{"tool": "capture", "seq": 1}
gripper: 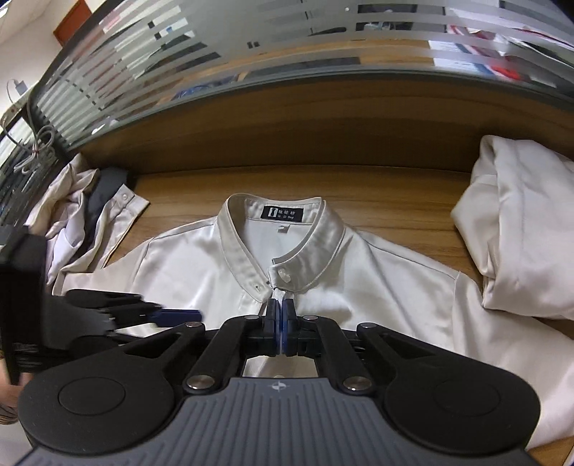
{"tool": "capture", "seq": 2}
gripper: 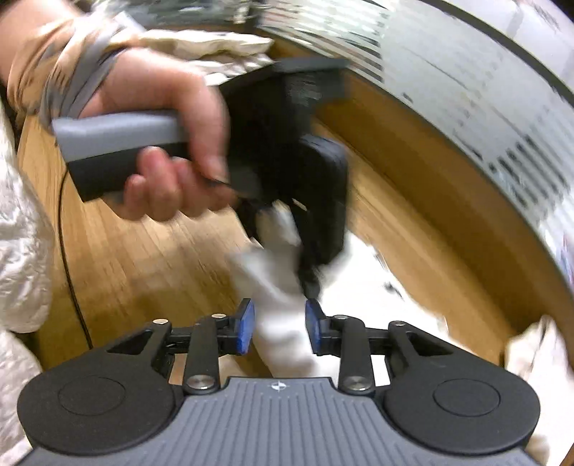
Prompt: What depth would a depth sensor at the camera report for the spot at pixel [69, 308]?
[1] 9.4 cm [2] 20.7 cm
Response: 2

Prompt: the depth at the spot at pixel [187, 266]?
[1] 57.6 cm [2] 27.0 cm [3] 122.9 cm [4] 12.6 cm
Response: 2

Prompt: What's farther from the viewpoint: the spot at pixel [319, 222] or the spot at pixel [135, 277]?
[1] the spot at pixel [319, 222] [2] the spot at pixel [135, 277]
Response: 2

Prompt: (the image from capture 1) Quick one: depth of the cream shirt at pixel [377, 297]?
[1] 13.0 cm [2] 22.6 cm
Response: 2

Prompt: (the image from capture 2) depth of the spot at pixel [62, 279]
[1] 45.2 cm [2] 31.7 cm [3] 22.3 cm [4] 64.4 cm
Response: 3

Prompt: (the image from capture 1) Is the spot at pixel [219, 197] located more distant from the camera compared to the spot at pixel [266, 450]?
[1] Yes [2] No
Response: 1

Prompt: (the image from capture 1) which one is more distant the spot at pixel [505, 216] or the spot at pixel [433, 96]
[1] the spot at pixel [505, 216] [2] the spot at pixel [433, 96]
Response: 2

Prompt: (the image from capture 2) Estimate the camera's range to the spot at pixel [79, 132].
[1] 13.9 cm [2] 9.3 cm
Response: 2

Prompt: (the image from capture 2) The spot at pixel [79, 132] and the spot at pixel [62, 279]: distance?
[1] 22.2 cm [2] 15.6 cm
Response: 1

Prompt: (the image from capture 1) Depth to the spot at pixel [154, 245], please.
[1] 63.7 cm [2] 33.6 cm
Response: 2

